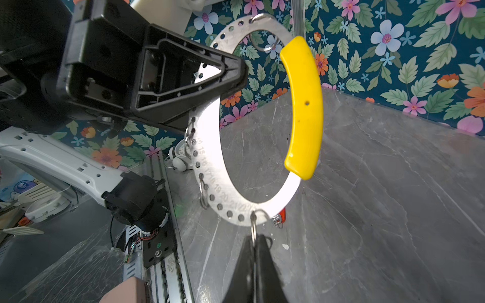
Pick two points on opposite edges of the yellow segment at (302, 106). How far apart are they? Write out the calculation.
Actual span ≈ 7.9 cm
Opposite edges: (300, 36), (305, 179)
Apparent span = √((305 − 300)² + (179 − 36)²) = 143 px
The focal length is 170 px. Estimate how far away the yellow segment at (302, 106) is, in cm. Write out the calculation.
Depth = focal length × actual span / apparent span = 170 × 7.9 / 143 = 9.4 cm
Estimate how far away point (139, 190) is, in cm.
35.8
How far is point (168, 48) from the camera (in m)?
0.122
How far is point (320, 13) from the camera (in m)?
0.644
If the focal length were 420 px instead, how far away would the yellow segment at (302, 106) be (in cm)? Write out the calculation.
Depth = focal length × actual span / apparent span = 420 × 7.9 / 143 = 23.2 cm
